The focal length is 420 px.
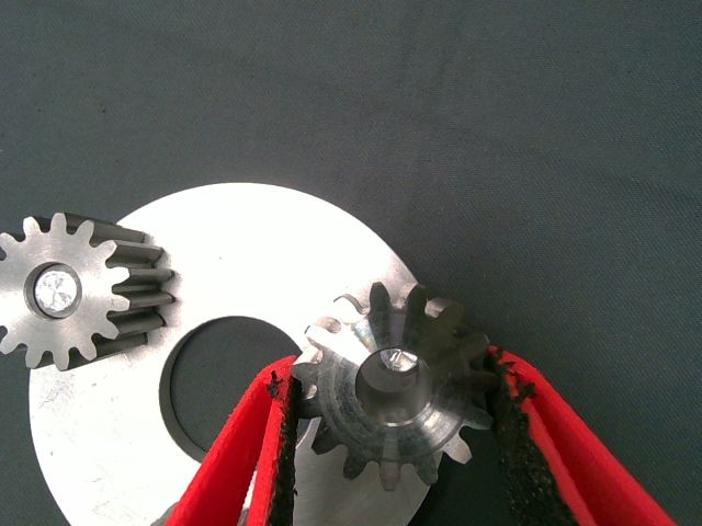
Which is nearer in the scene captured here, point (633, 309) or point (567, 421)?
point (567, 421)

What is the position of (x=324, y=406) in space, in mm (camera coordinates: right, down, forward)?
(-7, 30, 83)

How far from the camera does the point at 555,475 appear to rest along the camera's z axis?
2.56 inches

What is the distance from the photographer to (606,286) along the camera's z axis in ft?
0.483

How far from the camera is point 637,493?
6.0 centimetres

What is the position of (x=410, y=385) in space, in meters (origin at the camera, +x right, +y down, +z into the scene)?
(0.011, 0.027, 0.089)

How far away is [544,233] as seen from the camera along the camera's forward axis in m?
0.148

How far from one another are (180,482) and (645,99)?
0.686 feet

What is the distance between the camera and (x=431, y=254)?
146 mm

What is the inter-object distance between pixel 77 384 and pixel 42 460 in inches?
1.10

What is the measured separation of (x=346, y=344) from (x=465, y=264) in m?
0.076

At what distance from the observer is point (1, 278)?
11.3 cm

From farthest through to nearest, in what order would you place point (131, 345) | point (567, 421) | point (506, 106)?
point (506, 106), point (131, 345), point (567, 421)

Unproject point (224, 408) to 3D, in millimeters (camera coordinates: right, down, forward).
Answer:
(-46, 52, 145)

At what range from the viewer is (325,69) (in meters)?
0.152

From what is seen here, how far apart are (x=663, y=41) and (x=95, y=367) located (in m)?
0.230

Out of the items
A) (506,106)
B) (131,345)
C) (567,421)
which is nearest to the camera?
(567,421)

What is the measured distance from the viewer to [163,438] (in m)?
0.138

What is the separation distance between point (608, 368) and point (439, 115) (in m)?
0.107

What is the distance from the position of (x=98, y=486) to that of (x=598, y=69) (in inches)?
8.89

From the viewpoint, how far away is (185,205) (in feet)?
0.463

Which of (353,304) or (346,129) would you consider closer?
(353,304)
